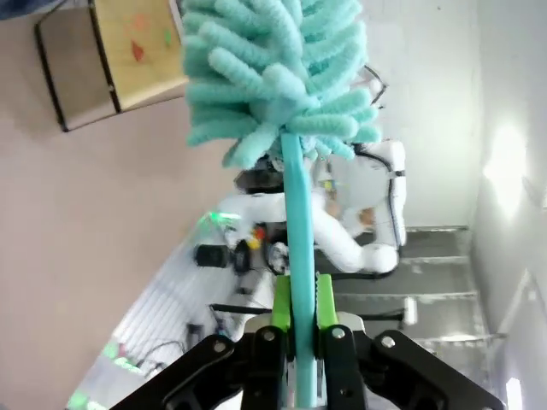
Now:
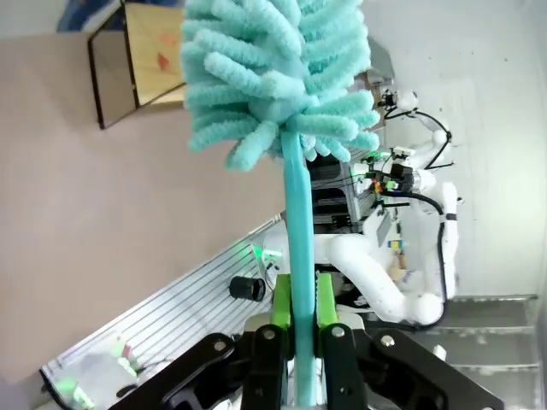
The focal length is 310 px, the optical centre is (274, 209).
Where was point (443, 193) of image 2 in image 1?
[391, 152]
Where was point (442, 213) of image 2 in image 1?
[391, 170]
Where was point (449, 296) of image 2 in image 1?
[401, 244]
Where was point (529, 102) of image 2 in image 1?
[459, 49]
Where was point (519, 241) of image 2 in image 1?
[446, 176]
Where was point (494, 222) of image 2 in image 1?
[421, 159]
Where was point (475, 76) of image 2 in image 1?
[405, 21]
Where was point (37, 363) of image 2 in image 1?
[59, 402]
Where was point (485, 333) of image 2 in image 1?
[420, 263]
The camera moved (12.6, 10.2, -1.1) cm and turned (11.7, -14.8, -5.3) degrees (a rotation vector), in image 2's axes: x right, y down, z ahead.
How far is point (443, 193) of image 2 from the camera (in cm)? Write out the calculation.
In image 1: (391, 152)
Lens distortion: too large to triangulate
Depth ≈ 96.9 cm
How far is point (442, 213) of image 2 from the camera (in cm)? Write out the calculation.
In image 1: (391, 170)
Lens distortion: too large to triangulate
Depth ≈ 96.1 cm
